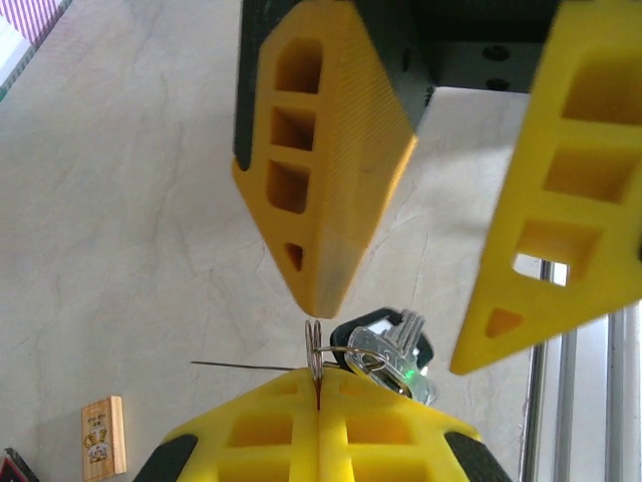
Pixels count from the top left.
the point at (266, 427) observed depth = 7.3 centimeters
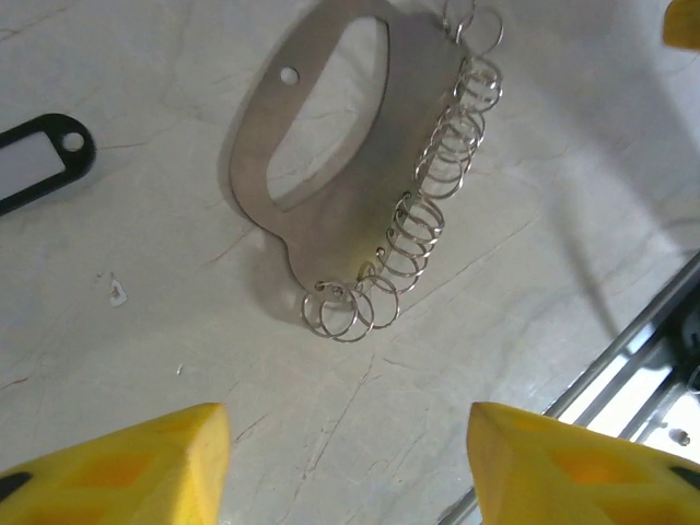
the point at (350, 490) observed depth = 18.1 centimeters
